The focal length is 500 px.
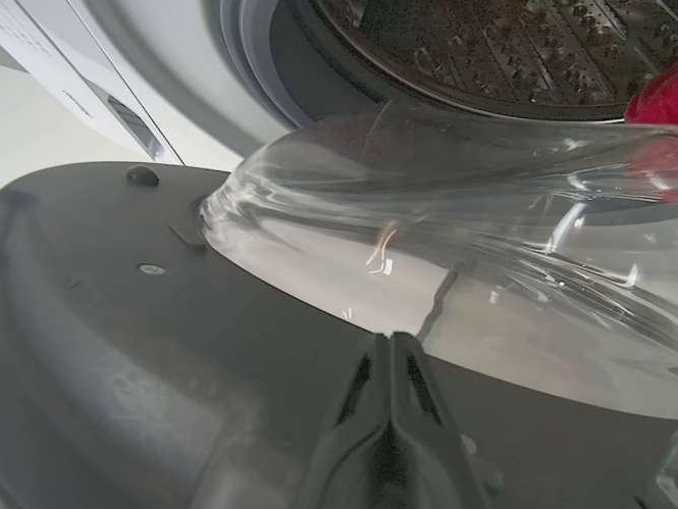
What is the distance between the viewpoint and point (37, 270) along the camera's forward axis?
0.14 metres

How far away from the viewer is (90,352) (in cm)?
11.7

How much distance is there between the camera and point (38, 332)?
125mm

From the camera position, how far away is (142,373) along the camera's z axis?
0.11m

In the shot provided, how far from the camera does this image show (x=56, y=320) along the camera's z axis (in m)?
0.12

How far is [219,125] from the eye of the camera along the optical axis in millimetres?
326

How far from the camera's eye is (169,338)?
120 mm

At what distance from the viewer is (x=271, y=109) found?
0.29 meters
